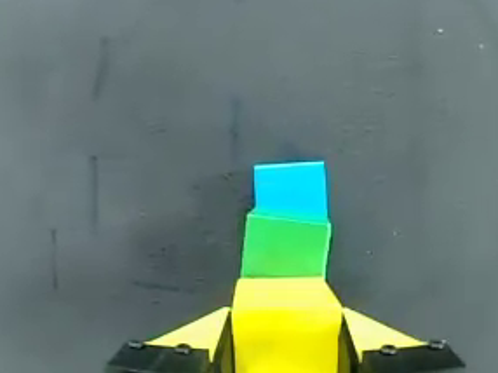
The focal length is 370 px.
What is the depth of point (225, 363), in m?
0.090
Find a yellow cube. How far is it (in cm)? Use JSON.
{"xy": [286, 316], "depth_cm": 10.0}
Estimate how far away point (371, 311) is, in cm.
18.1
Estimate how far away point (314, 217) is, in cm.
15.4
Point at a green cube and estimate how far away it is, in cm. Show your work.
Pixel: (281, 246)
Edge pixels: (245, 243), (328, 252)
Size in the image = √((328 - 245)² + (252 - 243)²) = 83 px
Real size ≈ 2.9 cm
Distance = focal length · real size / size in the image = 370 · 2.9 / 83 = 12.9 cm
